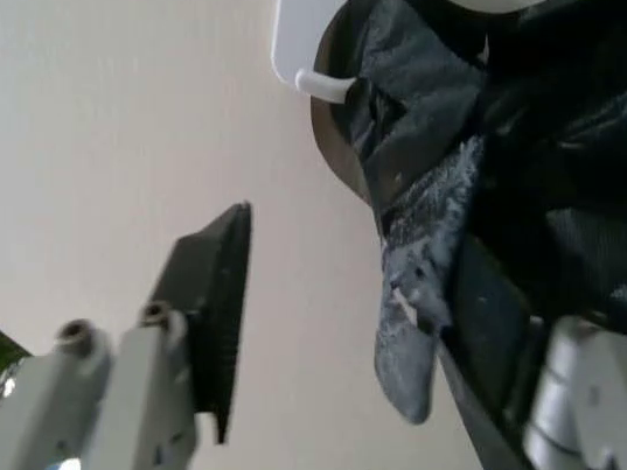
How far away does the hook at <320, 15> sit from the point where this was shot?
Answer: 16.0 centimetres
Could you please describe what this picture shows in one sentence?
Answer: A robot gripper reaches toward dark, wrinkled material that hangs from a white hook against a pale wall.
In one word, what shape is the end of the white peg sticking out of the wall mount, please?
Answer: Rounded
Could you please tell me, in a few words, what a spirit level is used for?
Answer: Checking that surfaces are level
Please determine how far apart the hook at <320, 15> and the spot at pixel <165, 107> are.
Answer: 11.3 centimetres
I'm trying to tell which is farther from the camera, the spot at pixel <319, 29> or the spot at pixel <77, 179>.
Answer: the spot at pixel <77, 179>
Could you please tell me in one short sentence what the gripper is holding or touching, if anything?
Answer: The gripper's jaws are open with some dark material near one of them, but it doesn't appear to be gripping anything.
